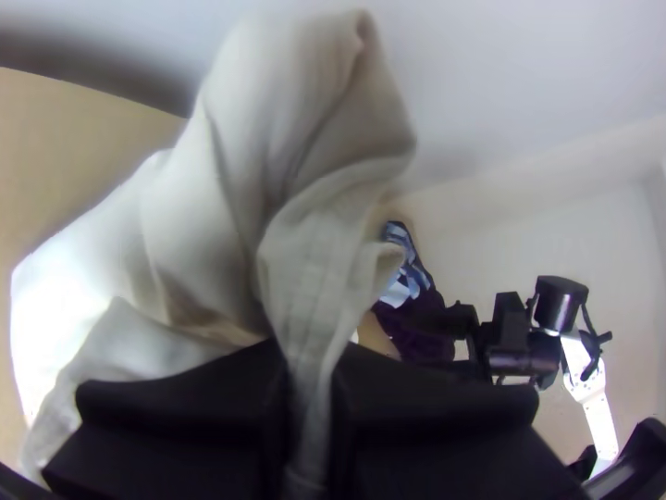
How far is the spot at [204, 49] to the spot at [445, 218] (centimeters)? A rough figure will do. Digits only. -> 100
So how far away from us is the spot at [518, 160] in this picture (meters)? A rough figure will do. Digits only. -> 0.92
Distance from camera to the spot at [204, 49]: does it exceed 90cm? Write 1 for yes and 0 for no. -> 0
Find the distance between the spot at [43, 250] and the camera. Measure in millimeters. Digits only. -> 158
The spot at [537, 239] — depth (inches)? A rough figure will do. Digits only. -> 47
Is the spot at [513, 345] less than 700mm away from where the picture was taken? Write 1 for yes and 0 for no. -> 1
